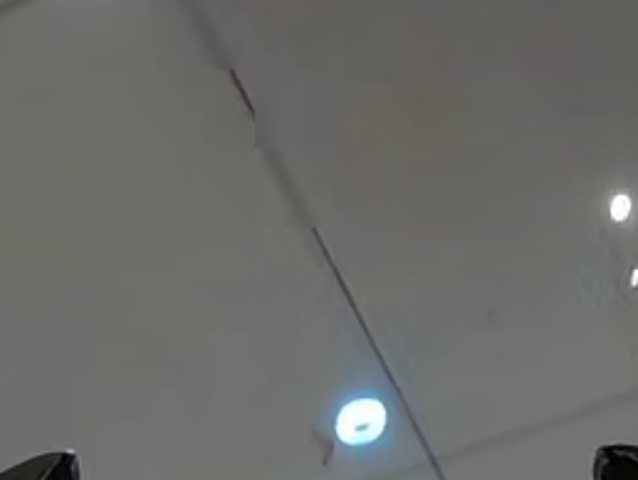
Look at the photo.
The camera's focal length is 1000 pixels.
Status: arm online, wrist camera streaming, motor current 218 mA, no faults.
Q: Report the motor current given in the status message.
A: 218 mA
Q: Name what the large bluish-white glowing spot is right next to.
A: the long dark diagonal line
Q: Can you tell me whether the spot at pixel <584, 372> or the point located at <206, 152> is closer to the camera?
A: point located at <206, 152>
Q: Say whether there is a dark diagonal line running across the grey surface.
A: yes
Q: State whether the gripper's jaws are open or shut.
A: open
